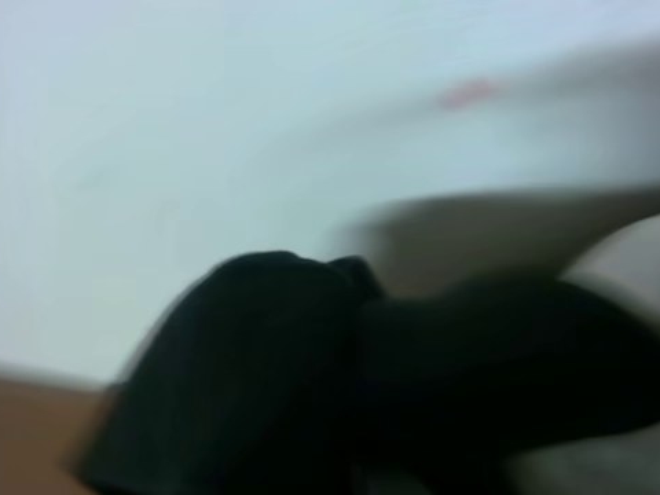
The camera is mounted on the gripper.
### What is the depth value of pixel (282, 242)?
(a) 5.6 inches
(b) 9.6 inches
b

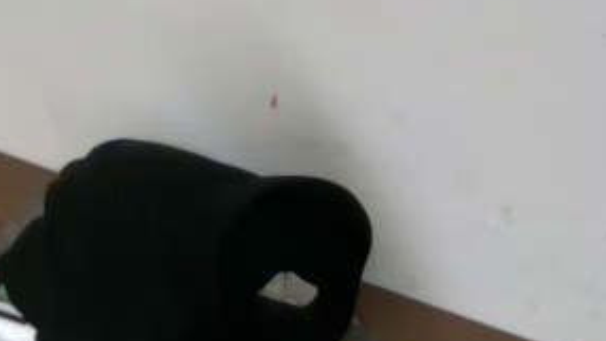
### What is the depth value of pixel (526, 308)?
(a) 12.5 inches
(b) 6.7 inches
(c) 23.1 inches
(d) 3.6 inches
c

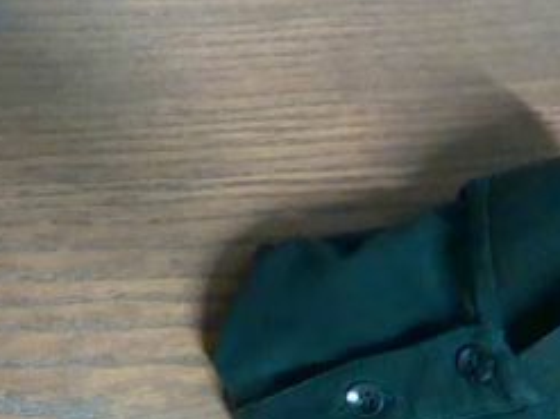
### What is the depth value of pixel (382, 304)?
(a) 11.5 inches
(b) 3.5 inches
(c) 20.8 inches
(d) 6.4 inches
a

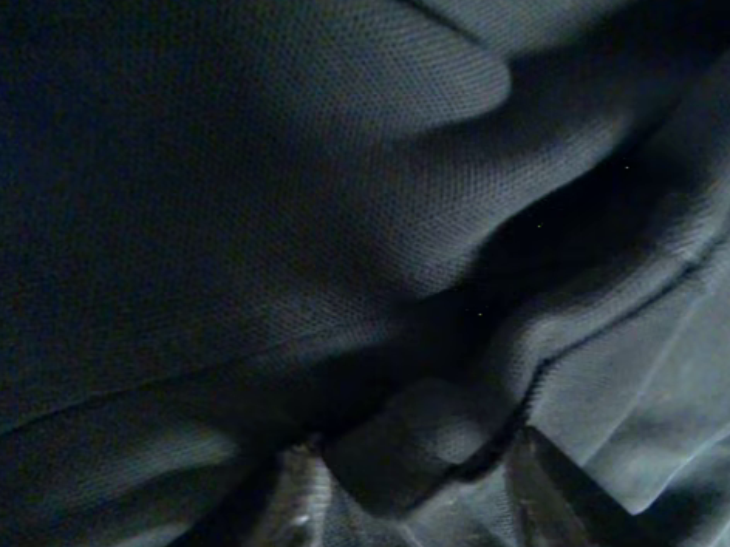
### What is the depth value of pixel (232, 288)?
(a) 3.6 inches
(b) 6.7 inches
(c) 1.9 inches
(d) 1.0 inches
a

